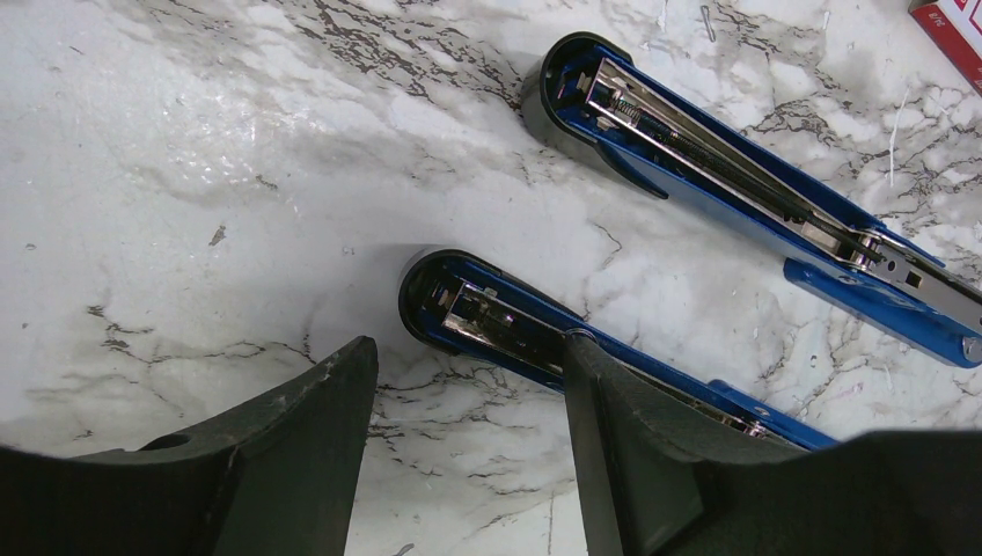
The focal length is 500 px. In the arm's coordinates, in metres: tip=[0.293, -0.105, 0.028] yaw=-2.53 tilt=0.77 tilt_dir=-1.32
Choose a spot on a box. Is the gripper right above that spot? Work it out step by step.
Box: at (952, 26)
Where the gripper would land: (471, 346)
Error right in the picture ≈ 0.203 m
Error up in the picture ≈ 0.113 m
Picture right, in the arm's axes = (cos(yaw), sin(yaw)) = (cos(-2.53), sin(-2.53)) = (-0.819, -0.574)
Picture up, in the arm's axes = (-sin(yaw), cos(yaw)) = (0.574, -0.819)
Move = error right × picture right + error up × picture up = 0.203 × (-0.819, -0.574) + 0.113 × (0.574, -0.819) = (-0.101, -0.209) m
New position = tip + move = (0.293, -0.105) + (-0.101, -0.209) = (0.192, -0.314) m
Length of the move = √((-0.101)² + (-0.209)²) = 0.232 m
Lined up (within 0.02 m)? 0.232 ≥ 0.02, so no
